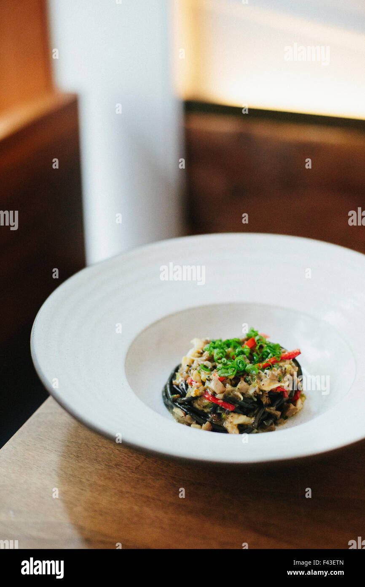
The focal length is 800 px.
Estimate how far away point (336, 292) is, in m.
0.613
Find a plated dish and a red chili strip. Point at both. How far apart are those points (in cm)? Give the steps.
Plated dish: pixel (235, 385), depth ≈ 53.5 cm
Red chili strip: pixel (282, 358), depth ≈ 55.7 cm
Offset in the image plane ≈ 3.8 cm
Depth offset = 55.7 - 53.5 = 2.2 cm
Straight-line distance = √(offset in the image plane² + depth offset²) = √(3.8² + 2.2²) = 4.4 cm
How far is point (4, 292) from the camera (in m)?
0.620
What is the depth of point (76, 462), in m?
0.517
